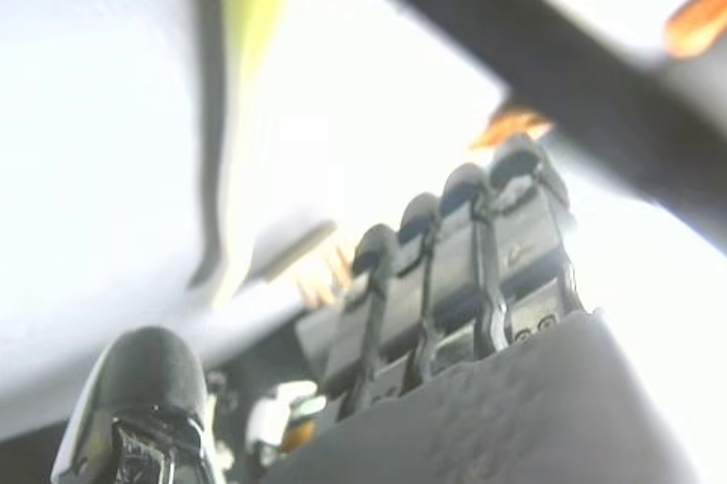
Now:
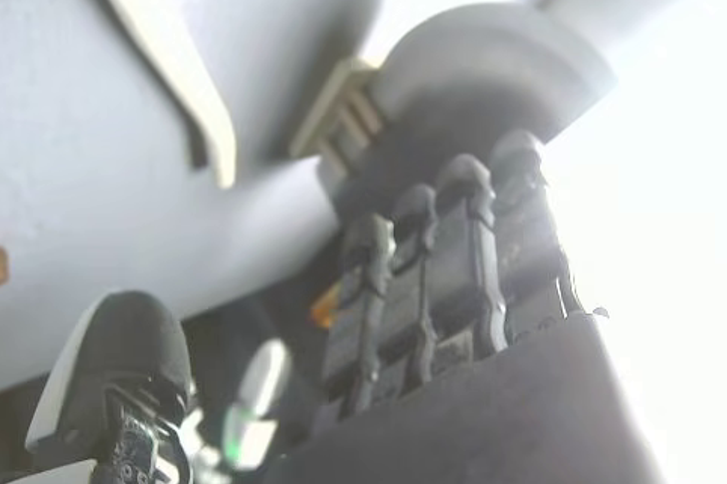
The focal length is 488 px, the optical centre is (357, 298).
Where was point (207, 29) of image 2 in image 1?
[267, 196]
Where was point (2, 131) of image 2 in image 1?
[64, 254]
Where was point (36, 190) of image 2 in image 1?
[53, 299]
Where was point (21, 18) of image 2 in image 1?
[145, 181]
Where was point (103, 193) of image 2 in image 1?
[104, 302]
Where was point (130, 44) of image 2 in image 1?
[207, 201]
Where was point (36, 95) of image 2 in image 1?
[114, 230]
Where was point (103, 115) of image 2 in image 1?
[152, 246]
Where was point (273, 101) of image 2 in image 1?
[280, 242]
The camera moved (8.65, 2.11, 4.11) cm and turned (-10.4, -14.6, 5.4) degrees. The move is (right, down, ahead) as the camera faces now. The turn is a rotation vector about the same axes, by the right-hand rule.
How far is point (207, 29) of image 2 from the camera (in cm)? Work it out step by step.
Same point in image 1: (267, 196)
Lens distortion: small
Corrected for the turn = (267, 196) rotated by (10.4, 14.6, -5.4) degrees = (377, 105)
Disparity in x = 377 - 207 = 170 px
Pixels from centre = 377 - 357 = 20 px
Depth = (focal length × move right - pixels from centre × move ahead) / disparity = (488 × 8.65 - 20 × 4.11) / 170 = (4221.2 - 82.2) / 170 = 4139 / 170 = 24.3 cm
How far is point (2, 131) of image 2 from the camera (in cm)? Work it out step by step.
Same point in image 1: (64, 254)
Lens distortion: small
Corrected for the turn = (64, 254) rotated by (10.4, 14.6, -5.4) degrees = (202, 192)
Disparity in x = 202 - 2 = 200 px
Pixels from centre = 202 - 357 = -155 px
Depth = (focal length × move right - pixels from centre × move ahead) / disparity = (488 × 8.65 - (-155) × 4.11) / 200 = (4221.2 - (-637.05)) / 200 = 4858.25 / 200 = 24.3 cm
